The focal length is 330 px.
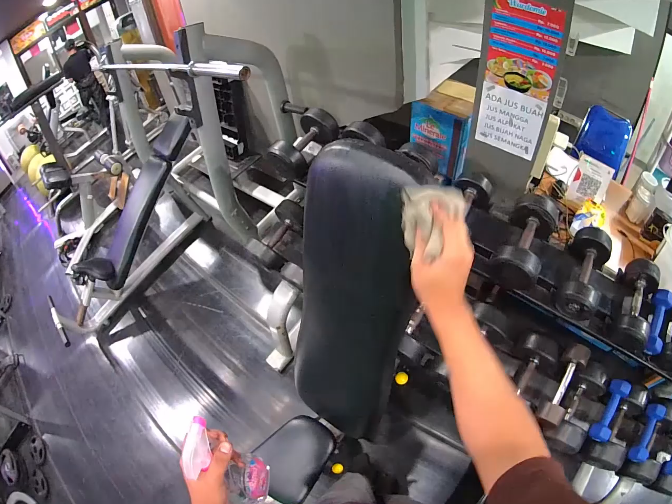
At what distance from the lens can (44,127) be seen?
2215 millimetres

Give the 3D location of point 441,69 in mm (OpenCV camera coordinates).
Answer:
(504, -872, 1313)

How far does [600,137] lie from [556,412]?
77.30 inches

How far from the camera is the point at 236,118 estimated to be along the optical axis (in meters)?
2.048

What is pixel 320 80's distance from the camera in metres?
1.541

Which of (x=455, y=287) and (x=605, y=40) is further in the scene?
(x=605, y=40)

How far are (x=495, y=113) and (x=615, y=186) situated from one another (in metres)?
0.799

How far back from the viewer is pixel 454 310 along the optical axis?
0.385 m

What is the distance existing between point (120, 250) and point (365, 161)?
1.912 m

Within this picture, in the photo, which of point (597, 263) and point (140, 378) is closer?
point (597, 263)

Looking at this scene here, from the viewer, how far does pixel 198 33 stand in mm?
1061

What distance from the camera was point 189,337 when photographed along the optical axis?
1.787 metres

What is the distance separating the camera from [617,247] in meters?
0.885

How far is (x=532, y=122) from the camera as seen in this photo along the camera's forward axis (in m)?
0.824

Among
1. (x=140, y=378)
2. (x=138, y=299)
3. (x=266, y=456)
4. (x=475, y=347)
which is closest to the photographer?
(x=475, y=347)

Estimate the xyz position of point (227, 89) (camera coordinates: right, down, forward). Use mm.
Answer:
(-742, -1085, 1898)

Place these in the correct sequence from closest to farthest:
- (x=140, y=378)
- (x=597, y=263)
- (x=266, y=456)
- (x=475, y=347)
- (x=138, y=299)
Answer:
(x=475, y=347), (x=597, y=263), (x=266, y=456), (x=140, y=378), (x=138, y=299)

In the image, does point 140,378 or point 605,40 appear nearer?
point 605,40

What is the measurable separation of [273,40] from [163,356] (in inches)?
78.45

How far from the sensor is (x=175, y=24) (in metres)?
2.555

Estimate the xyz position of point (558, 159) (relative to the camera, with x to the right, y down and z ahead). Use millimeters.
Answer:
(962, -391, 1117)

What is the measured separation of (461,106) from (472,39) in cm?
34.0

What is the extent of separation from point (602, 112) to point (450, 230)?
2.221 meters
